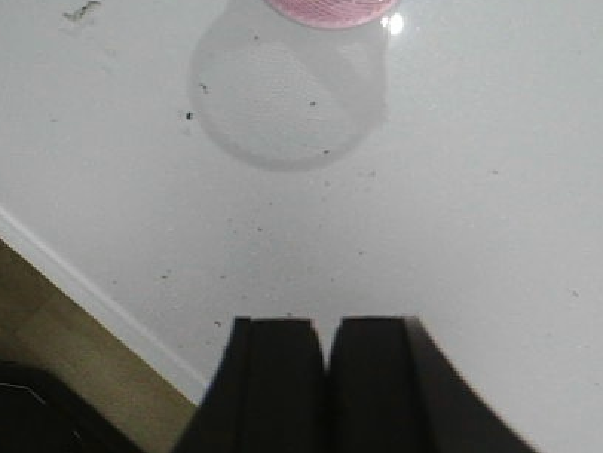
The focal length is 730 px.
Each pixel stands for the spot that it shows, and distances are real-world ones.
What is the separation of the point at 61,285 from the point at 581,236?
227 millimetres

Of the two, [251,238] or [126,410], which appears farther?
[126,410]

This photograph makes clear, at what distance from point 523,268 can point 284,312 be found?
107mm

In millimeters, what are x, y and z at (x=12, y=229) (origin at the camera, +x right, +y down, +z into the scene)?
(-123, 1, 317)

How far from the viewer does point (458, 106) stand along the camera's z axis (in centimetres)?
34.3

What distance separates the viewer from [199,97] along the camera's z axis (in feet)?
1.110

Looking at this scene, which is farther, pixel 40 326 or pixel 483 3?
pixel 40 326

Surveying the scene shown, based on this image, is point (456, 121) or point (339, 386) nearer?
point (339, 386)

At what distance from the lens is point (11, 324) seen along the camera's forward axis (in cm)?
108.2

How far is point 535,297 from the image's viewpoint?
319 millimetres

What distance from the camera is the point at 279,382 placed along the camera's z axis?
9.8cm

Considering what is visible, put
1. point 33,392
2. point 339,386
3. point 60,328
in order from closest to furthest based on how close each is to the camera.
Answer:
point 339,386 → point 33,392 → point 60,328

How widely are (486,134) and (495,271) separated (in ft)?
0.213

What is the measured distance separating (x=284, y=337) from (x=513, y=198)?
24.5 centimetres

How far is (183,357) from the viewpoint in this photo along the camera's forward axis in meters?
0.305

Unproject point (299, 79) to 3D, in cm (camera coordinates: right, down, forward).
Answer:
(-0.1, -7.0, 34.3)

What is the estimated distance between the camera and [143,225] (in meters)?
0.320

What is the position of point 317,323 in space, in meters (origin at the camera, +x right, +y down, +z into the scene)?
(0.007, 0.040, 0.312)

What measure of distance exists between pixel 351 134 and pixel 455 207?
0.058 m

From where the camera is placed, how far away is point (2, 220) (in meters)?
0.317

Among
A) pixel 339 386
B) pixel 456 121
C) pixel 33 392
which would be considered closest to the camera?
pixel 339 386

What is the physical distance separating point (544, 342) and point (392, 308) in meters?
0.065

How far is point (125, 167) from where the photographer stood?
12.87 inches
